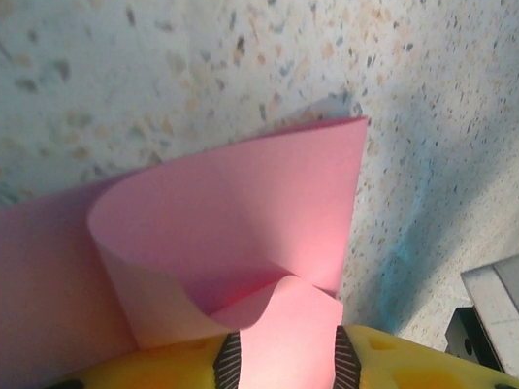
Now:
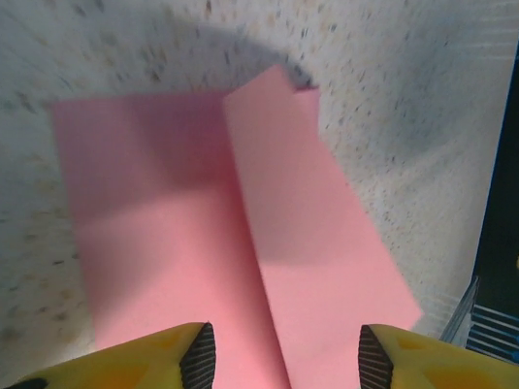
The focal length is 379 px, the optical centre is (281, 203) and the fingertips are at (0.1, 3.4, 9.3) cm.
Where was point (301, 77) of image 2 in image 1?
[360, 117]
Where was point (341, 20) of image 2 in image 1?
[420, 36]
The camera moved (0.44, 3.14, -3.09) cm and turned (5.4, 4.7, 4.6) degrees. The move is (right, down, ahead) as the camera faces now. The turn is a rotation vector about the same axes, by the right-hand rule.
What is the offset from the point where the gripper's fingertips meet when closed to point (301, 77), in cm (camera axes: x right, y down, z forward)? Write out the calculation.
In image 1: (360, 117)
Lens distortion: small
Without the rotation = (360, 117) rotated by (-5.4, -4.7, -4.6) degrees = (321, 150)
Disparity in y = 150 − 77 = 73 px
Pixels from centre = 150 − 203 = -53 px
Depth = (focal length × move down − pixels from centre × move ahead) ÷ disparity = (379 × 3.14 − (-53) × (-3.09)) ÷ 73 = (1190.06 − 163.77) ÷ 73 = 1026.29 ÷ 73 = 14.1 cm
Right of the camera = (x − centre x) × depth ÷ focal length = (301 − 281) × 14.1 ÷ 379 = 0.7 cm
Down from the camera = (y − centre y) × depth ÷ focal length = (77 − 203) × 14.1 ÷ 379 = -4.7 cm
From the fingertips = (right, down, depth) − fingertips = (0.7, -4.7, 14.1) − (0.1, 3.4, 9.3) = (0.6, -8.1, 4.8) cm
Is that point where the fingertips would close? no
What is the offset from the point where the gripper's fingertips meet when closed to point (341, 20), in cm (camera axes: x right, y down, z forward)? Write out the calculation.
In image 1: (420, 36)
Lens distortion: small
Without the rotation = (420, 36) rotated by (-5.4, -4.7, -4.6) degrees = (370, 72)
Disparity in y = 72 − 20 = 52 px
Pixels from centre = 72 − 203 = -131 px
Depth = (focal length × move down − pixels from centre × move ahead) ÷ disparity = (379 × 3.14 − (-131) × (-3.09)) ÷ 52 = (1190.06 − 404.79) ÷ 52 = 785.27 ÷ 52 = 15.1 cm
Right of the camera = (x − centre x) × depth ÷ focal length = (341 − 281) × 15.1 ÷ 379 = 2.4 cm
Down from the camera = (y − centre y) × depth ÷ focal length = (20 − 203) × 15.1 ÷ 379 = -7.3 cm
From the fingertips = (right, down, depth) − fingertips = (2.4, -7.3, 15.1) − (0.1, 3.4, 9.3) = (2.3, -10.7, 5.8) cm
Is that point where the fingertips would close? no
